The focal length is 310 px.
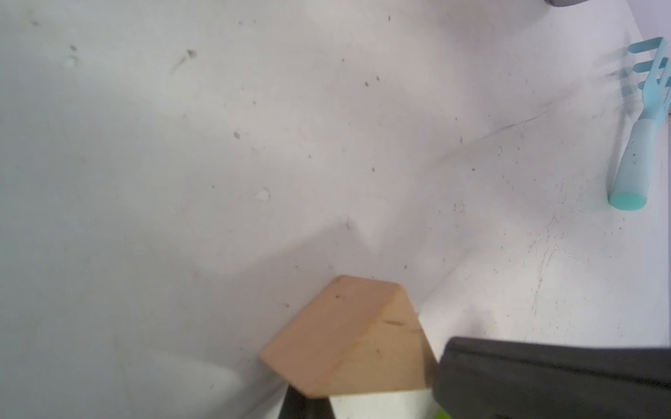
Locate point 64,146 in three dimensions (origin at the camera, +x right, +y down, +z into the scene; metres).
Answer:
(-0.061, -0.013, 0.066)

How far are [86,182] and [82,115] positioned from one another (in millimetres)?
15

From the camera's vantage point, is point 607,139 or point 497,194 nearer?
point 497,194

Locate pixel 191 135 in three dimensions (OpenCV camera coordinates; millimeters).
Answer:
(-40, -19, 83)

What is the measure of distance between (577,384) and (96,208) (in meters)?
0.116

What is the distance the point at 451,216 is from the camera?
160 mm

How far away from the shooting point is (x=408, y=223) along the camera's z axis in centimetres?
13.9

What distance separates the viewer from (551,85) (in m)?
0.255

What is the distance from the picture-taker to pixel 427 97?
15.2 centimetres

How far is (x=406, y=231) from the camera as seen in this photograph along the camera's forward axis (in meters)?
0.138

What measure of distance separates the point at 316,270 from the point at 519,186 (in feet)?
0.534

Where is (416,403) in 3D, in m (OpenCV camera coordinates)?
(0.035, 0.080, 0.138)

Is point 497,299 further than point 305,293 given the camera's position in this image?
Yes

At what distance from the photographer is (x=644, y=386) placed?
70 millimetres

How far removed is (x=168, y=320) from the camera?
7.8 cm

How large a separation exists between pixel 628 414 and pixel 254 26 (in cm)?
12.7

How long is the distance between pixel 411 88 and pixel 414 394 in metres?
0.126

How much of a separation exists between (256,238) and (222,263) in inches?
0.49

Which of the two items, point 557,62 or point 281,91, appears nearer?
point 281,91

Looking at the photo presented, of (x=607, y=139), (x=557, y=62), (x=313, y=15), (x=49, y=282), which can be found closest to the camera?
(x=49, y=282)

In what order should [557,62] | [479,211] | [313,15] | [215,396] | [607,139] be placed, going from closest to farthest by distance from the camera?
[215,396], [313,15], [479,211], [557,62], [607,139]

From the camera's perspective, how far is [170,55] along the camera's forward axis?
0.081m

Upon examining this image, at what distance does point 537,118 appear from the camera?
23.5cm
